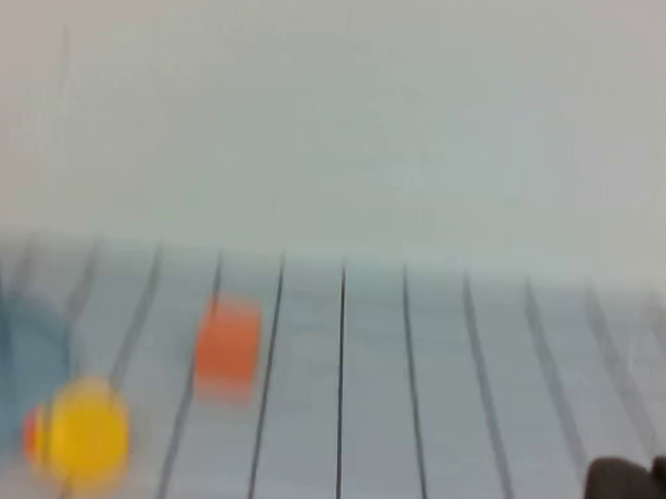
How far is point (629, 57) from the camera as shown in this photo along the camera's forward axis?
24.34 inches

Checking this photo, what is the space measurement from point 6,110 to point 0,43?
49mm

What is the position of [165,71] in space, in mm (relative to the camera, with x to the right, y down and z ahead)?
(-121, -128, 608)

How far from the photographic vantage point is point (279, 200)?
659mm

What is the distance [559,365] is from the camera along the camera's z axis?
0.60 meters

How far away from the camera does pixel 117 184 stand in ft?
2.12

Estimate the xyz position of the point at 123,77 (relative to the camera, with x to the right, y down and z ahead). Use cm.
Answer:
(-15.1, -12.4, 60.9)

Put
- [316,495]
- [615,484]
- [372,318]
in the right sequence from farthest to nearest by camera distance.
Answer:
[372,318] > [316,495] > [615,484]

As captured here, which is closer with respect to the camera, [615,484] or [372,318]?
[615,484]

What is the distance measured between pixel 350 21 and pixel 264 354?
24.0 centimetres

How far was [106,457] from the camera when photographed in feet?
1.48

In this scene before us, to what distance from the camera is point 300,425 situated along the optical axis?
1.679ft

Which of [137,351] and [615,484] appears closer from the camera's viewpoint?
[615,484]

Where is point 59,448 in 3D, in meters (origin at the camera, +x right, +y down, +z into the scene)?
(-0.145, 0.105, 0.438)

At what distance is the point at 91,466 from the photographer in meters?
0.45

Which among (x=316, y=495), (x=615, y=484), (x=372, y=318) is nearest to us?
(x=615, y=484)

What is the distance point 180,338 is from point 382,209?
194mm

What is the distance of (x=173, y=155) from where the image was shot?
0.64 m

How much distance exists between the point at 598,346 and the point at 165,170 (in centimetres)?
35.0

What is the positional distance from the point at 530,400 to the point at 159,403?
24.3cm

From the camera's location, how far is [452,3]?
59.4 cm

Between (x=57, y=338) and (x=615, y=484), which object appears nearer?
(x=615, y=484)

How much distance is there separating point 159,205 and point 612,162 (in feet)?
1.15
